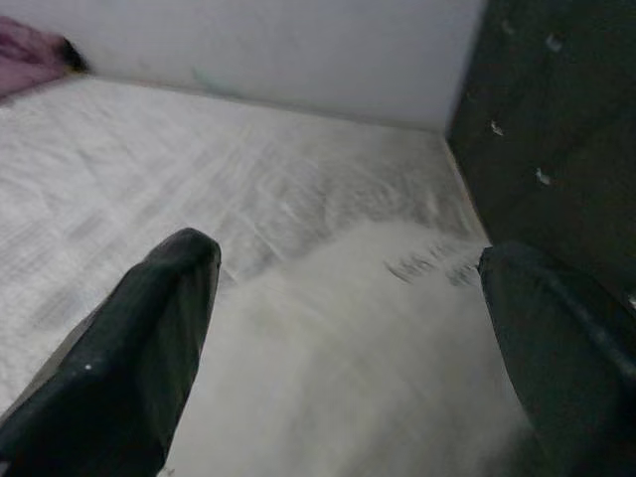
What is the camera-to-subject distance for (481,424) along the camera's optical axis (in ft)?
1.033

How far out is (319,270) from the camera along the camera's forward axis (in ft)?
1.394

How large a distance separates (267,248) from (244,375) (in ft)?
1.320

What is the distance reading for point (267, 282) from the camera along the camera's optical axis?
1.333 ft

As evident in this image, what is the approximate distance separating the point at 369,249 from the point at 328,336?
159 mm

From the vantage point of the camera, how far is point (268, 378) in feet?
0.983

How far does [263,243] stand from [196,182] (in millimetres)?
251

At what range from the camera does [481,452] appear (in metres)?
0.302

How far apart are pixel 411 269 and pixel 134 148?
0.782m

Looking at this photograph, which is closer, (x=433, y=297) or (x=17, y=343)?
(x=433, y=297)

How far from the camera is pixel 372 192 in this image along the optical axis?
2.975ft

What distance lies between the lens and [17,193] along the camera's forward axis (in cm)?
74.5

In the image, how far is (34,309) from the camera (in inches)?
20.64

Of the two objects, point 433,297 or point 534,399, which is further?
point 433,297

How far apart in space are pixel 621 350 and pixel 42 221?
0.803 meters

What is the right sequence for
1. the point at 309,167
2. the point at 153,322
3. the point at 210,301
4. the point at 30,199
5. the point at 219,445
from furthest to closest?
the point at 309,167
the point at 30,199
the point at 219,445
the point at 210,301
the point at 153,322

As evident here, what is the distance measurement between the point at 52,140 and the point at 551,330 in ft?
3.658

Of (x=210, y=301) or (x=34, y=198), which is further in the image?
(x=34, y=198)

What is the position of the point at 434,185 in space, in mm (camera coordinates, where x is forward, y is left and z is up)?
(963, -278, 119)

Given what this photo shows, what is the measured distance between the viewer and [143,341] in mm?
61

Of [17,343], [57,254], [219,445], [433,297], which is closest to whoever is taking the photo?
[219,445]

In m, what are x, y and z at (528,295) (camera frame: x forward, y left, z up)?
(0.082, -0.043, -0.012)

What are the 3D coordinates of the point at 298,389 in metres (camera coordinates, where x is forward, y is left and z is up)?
(0.292, 0.014, -0.111)
